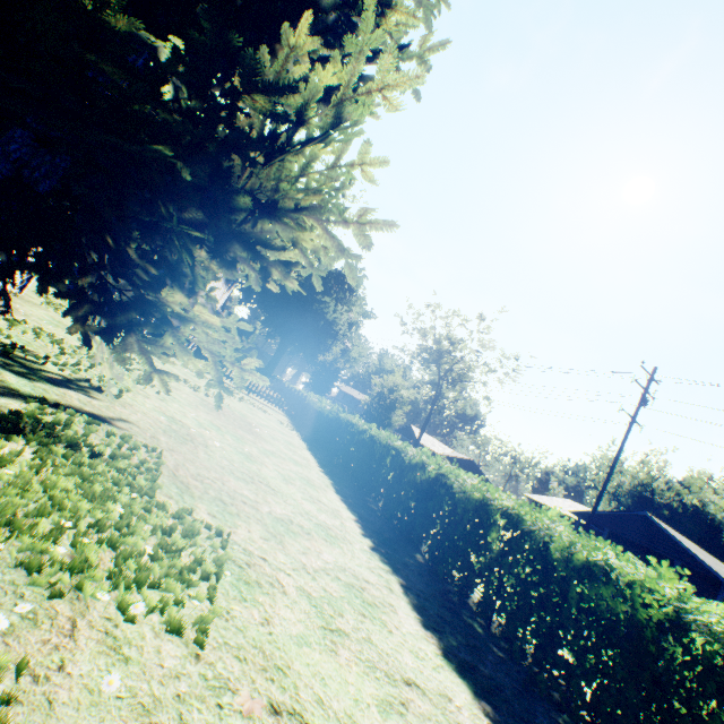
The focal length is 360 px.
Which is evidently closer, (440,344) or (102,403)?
(102,403)

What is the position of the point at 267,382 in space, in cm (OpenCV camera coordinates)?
(-128, 28, 492)

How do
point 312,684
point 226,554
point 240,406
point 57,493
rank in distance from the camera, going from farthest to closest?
1. point 240,406
2. point 226,554
3. point 57,493
4. point 312,684

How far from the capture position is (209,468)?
5023 millimetres

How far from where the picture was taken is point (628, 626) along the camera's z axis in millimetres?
3414

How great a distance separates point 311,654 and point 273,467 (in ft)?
15.8

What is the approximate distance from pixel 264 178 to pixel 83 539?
3.90m

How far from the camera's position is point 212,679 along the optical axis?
1.91m

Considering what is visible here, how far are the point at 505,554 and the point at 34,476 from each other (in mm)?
5232

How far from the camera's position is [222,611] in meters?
2.37

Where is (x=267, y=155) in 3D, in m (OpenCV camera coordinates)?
(-1.05, -2.30, 4.04)

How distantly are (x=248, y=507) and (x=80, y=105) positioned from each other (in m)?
4.43

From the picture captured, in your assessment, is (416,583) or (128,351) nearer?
(128,351)

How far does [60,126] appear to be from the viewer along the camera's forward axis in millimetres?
2158

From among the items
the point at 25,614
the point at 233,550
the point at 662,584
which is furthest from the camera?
the point at 662,584

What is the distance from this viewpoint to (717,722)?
8.54 ft

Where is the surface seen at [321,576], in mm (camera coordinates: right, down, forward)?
(-420, 2243, 3787)

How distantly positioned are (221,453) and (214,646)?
4236mm

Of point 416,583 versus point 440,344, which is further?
point 440,344

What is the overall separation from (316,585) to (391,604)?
1119mm

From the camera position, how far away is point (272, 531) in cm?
418

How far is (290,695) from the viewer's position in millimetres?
2098

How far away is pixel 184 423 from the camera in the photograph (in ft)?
21.7
